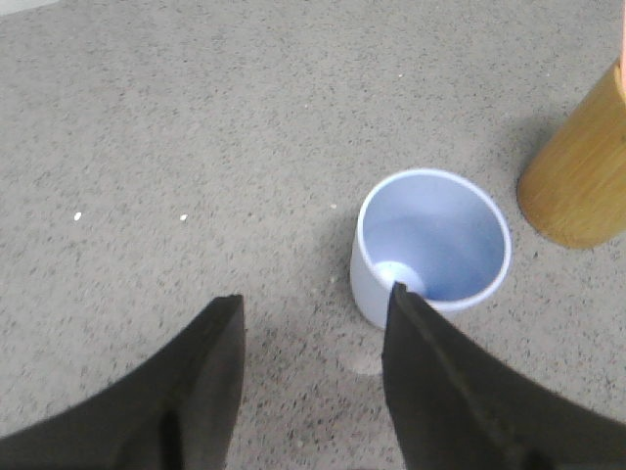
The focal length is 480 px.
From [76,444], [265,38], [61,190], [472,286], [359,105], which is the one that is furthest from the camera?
[265,38]

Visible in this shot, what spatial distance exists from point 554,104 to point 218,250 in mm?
314

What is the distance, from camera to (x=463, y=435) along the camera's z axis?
7.6 cm

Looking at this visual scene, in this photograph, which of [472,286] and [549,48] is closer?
[472,286]

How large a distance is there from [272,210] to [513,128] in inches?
8.53

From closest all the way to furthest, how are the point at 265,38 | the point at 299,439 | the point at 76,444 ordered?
1. the point at 76,444
2. the point at 299,439
3. the point at 265,38

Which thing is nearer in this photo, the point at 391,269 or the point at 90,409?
the point at 90,409

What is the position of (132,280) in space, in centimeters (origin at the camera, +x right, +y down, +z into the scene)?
(-12.5, 4.6, 33.1)

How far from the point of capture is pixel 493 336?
0.327 metres

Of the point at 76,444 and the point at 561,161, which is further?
the point at 561,161

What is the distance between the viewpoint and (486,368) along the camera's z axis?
0.082 meters

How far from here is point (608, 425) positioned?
0.065 m

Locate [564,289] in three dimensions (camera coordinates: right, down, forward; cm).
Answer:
(17.9, 5.4, 34.6)

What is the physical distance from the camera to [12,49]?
41.8 centimetres

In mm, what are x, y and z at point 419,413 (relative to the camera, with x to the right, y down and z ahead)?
(21, 40, 96)

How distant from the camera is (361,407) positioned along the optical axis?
30.3cm

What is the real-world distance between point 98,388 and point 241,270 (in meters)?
0.113

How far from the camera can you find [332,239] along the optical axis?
0.353 m

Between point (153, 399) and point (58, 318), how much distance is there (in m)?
0.286

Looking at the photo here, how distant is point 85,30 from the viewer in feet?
1.417

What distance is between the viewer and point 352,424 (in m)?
0.298

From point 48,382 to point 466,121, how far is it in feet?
1.190

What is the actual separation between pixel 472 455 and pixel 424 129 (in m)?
0.354
